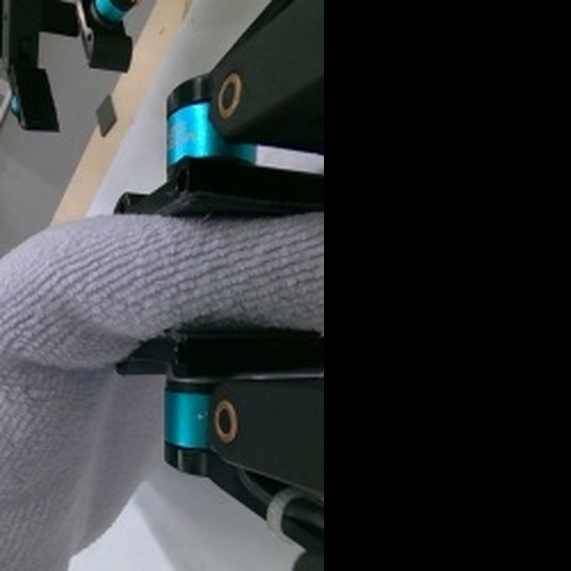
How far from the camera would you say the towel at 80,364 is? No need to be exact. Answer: 0.09 m
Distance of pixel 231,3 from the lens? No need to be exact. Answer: 0.34 m
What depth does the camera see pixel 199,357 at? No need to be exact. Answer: 0.07 m
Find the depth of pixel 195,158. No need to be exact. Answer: 0.08 m
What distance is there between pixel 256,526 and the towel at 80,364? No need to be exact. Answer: 0.15 m
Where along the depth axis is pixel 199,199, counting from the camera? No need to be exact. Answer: 0.08 m
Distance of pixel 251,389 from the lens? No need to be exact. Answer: 0.06 m
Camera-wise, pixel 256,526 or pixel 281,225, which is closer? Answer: pixel 281,225
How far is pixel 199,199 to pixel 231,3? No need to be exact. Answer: 0.31 m
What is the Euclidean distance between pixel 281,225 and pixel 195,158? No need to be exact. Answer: 0.02 m
